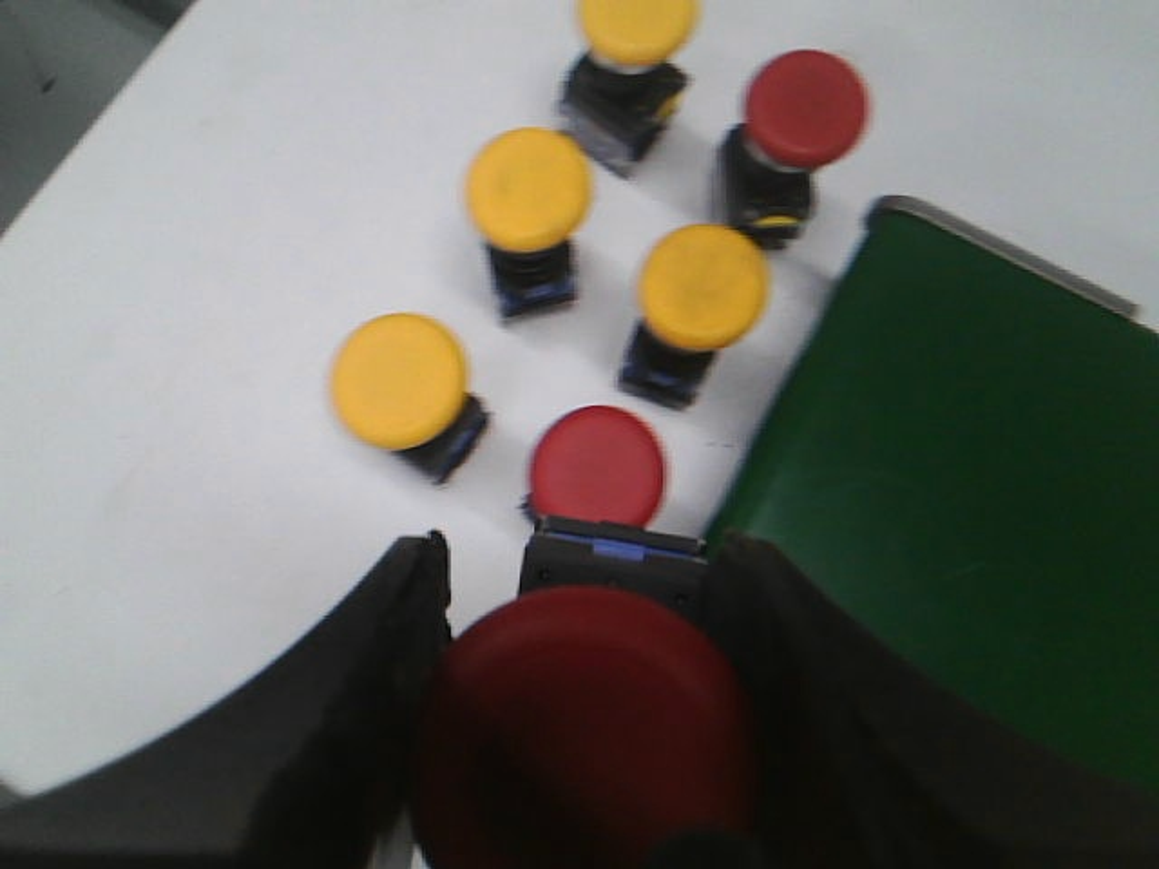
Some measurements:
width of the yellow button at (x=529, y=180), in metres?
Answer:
about 0.036 m
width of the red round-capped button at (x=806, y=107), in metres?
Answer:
about 0.036 m
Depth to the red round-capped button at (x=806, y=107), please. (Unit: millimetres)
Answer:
about 265 mm
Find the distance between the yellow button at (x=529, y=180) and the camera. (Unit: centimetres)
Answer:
about 25.7 cm
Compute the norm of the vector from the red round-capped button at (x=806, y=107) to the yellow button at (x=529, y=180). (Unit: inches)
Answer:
about 3.4 in
